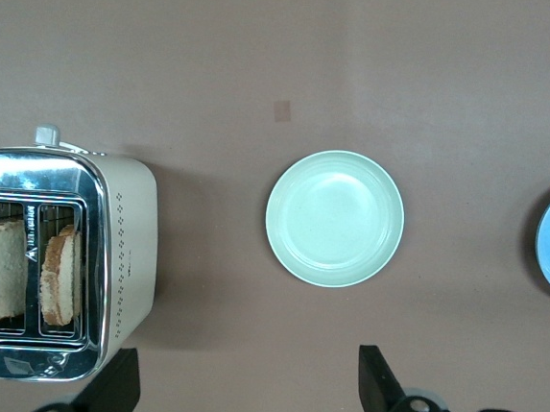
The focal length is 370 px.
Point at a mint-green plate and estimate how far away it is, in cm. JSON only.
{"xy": [334, 218], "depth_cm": 55.3}
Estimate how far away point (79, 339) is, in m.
0.40
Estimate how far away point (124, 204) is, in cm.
41.8
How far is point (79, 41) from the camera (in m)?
0.53
